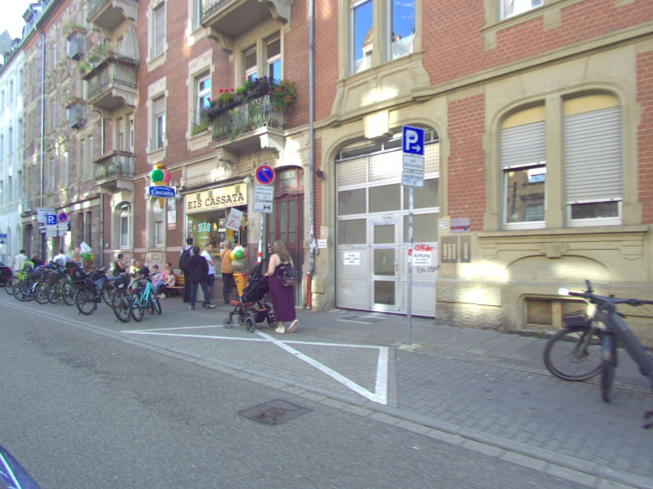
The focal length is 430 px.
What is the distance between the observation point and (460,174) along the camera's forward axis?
789 centimetres

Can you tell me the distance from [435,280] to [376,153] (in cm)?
309

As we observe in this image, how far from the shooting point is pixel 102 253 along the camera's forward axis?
20255 mm

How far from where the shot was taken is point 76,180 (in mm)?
22482

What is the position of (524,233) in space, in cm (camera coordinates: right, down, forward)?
(326, -17, 698)

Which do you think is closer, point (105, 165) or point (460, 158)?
point (460, 158)

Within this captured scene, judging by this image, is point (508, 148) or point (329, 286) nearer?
point (508, 148)

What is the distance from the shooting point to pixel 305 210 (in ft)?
35.3

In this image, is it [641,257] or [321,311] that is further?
[321,311]

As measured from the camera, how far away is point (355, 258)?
32.6ft

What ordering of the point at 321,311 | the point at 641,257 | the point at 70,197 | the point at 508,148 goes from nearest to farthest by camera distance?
the point at 641,257 < the point at 508,148 < the point at 321,311 < the point at 70,197

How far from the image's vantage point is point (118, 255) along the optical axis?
1565cm

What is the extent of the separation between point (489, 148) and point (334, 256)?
4.38m

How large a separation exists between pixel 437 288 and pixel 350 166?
11.5ft

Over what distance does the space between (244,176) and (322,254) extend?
12.4 ft

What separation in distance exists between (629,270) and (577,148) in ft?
6.57

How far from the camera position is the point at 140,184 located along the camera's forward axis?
17.6m

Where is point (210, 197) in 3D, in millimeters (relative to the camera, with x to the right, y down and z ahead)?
(-3627, -1432, 13811)

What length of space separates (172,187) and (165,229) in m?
1.51

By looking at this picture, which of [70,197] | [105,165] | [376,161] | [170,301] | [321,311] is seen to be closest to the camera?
[376,161]

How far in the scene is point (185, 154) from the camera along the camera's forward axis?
15069mm

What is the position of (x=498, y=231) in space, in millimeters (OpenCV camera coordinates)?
(2960, -218, 7316)

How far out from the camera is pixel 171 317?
33.6 feet
